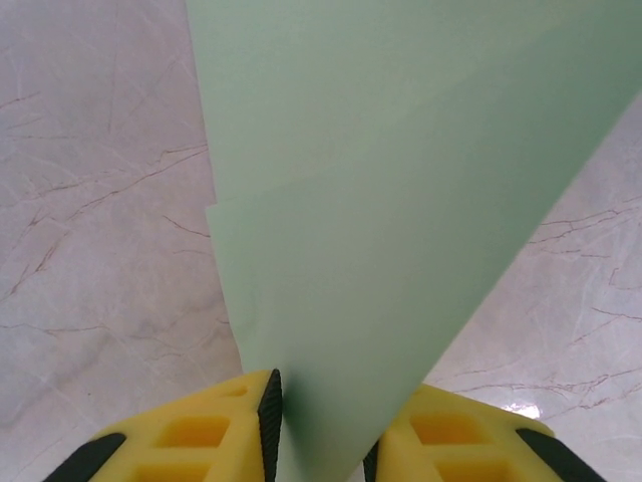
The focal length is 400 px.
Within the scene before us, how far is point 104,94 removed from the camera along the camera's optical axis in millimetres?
105

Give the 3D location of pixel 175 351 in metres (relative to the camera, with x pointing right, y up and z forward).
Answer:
(-0.037, -0.029, 0.104)

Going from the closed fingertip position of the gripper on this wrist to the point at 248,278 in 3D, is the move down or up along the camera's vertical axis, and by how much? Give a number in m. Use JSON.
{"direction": "up", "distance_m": 0.026}

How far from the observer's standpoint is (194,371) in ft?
0.340

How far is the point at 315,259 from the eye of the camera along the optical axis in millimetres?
94

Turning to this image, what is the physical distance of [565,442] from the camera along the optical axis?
0.345 feet

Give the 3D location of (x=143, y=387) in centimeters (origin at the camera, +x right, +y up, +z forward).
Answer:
(-4.5, -3.8, 10.3)

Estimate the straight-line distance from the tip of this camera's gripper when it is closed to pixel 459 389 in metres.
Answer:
0.040

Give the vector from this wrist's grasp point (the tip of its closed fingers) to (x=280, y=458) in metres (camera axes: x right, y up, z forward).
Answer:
(-0.009, -0.017, 0.001)

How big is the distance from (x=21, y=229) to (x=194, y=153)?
0.050 meters

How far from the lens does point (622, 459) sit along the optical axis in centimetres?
10.5

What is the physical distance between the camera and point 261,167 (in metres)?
0.105

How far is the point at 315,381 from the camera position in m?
0.085

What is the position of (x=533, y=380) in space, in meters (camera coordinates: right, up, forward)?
(0.059, -0.037, 0.105)

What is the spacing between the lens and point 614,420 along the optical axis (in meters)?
0.105

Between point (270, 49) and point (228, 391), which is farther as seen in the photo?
point (270, 49)

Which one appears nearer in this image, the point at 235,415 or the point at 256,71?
the point at 235,415

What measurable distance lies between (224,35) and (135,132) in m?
0.035

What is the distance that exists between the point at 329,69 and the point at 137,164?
57 mm

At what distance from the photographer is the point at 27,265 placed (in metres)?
0.103

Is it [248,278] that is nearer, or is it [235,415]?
[235,415]

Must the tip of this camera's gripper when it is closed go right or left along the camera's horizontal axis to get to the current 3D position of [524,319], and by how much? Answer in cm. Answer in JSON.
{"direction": "right", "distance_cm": 5.6}

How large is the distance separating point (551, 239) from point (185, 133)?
10.3cm

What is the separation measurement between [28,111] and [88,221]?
34 mm

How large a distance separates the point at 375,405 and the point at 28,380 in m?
0.091
